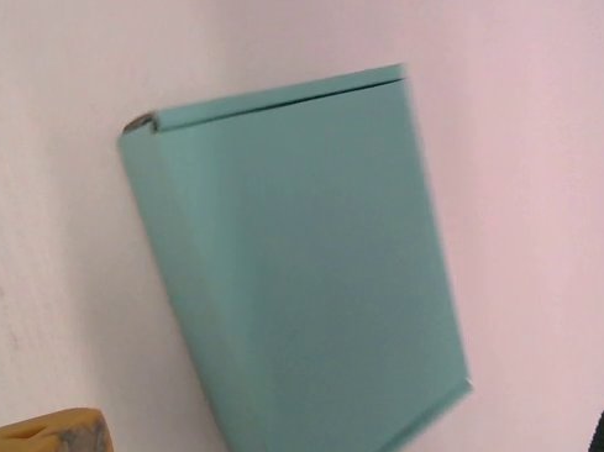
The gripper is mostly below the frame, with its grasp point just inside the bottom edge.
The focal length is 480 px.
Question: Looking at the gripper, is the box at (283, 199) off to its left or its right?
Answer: left

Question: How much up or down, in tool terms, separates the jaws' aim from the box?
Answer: up by 2.1 centimeters

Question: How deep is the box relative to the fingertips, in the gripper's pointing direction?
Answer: ~7.8 centimeters

